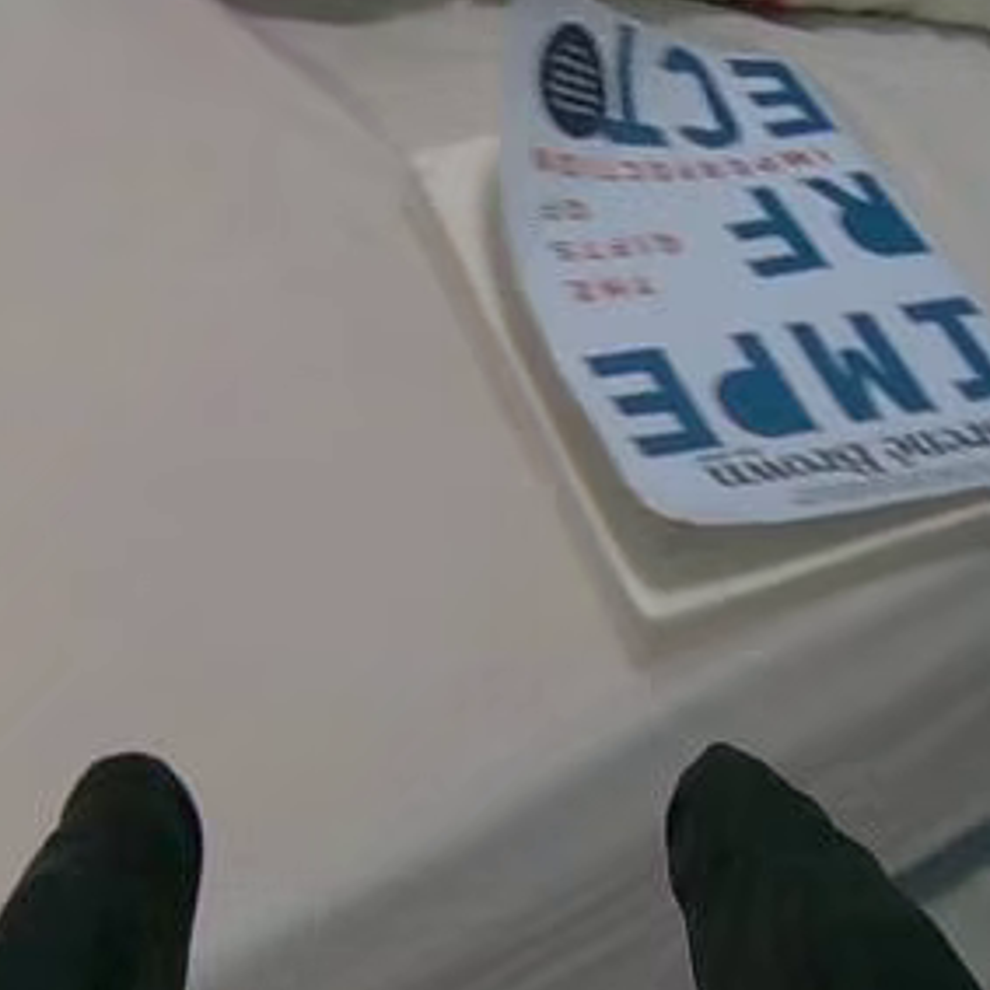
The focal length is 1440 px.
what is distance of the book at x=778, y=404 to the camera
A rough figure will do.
40 cm
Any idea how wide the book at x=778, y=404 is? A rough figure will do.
18 cm
